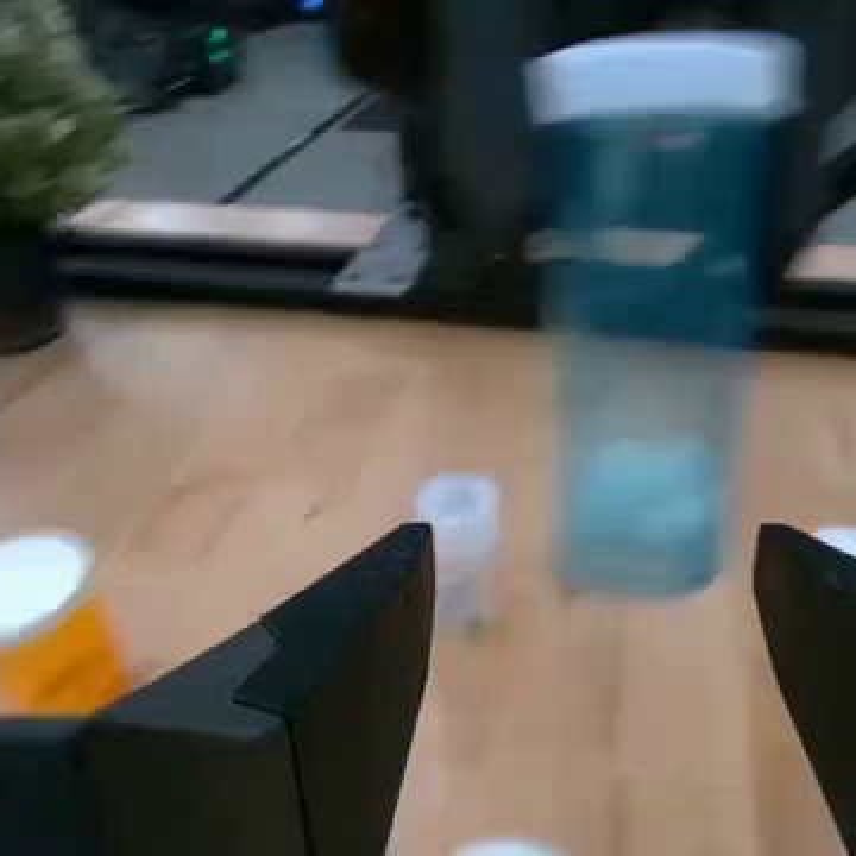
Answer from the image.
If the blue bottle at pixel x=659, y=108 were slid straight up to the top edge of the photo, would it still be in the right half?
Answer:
yes
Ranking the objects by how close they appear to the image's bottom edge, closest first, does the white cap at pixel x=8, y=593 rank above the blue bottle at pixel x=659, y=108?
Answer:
yes
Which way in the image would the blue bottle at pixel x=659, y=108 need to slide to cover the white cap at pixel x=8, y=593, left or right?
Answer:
left
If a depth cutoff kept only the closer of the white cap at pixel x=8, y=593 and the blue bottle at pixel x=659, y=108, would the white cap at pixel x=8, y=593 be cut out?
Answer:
yes
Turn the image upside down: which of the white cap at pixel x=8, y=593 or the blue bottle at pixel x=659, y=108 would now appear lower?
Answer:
the blue bottle
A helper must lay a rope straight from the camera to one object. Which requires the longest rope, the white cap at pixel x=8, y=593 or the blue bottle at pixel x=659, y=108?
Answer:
the white cap
